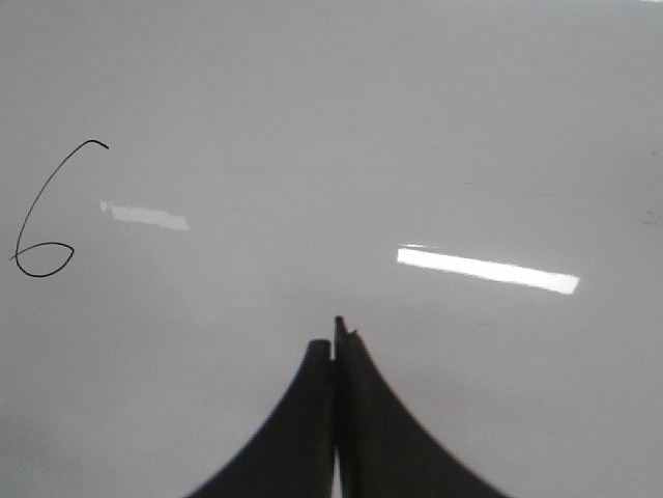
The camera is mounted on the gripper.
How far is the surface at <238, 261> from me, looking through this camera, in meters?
about 0.406 meters
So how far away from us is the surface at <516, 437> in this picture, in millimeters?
about 352 millimeters
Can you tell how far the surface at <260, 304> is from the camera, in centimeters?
about 39.9 centimeters
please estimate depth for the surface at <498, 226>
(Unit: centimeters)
about 36.8 centimeters
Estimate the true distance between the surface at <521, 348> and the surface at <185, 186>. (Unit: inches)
about 11.3 inches
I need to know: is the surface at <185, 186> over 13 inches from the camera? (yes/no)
yes
